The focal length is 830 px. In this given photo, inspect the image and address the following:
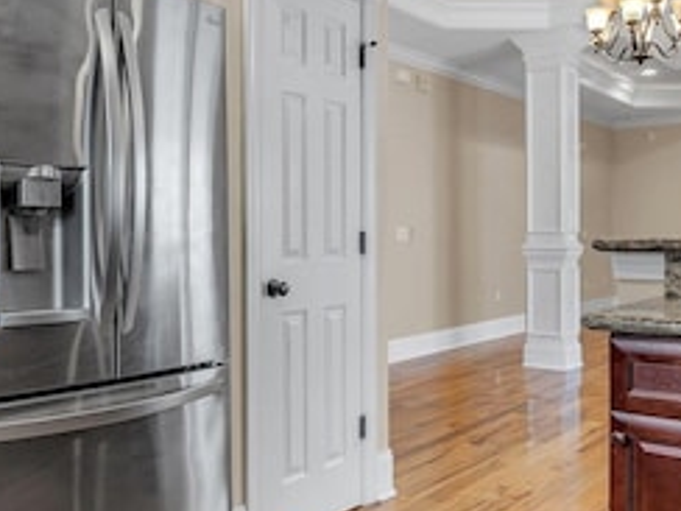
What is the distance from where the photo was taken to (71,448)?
79.0 inches

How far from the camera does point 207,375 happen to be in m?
2.40

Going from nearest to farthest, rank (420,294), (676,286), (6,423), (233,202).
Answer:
(6,423) < (676,286) < (233,202) < (420,294)

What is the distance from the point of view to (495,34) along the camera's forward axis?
6.63 meters

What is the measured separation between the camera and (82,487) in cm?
204

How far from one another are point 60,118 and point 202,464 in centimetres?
106

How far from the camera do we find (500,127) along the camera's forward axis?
8560 mm

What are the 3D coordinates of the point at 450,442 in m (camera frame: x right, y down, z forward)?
(0.55, 0.97, 4.34)

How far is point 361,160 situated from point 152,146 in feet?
4.14

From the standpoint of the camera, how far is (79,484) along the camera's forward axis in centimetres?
203

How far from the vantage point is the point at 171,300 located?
89.6 inches

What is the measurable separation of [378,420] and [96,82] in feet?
6.32

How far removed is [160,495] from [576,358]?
5.07 m

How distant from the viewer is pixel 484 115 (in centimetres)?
826

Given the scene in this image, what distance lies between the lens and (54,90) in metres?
1.97

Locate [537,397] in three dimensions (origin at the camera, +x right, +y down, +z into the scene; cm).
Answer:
(126, 93, 554)

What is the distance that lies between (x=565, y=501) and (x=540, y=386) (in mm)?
2559

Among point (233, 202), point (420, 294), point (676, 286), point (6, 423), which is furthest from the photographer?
point (420, 294)

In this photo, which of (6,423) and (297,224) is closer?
(6,423)

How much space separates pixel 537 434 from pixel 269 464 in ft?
7.01

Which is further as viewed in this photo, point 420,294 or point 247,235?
point 420,294

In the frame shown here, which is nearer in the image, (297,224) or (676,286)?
(676,286)

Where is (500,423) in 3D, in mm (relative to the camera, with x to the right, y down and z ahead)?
(892, 953, 4794)
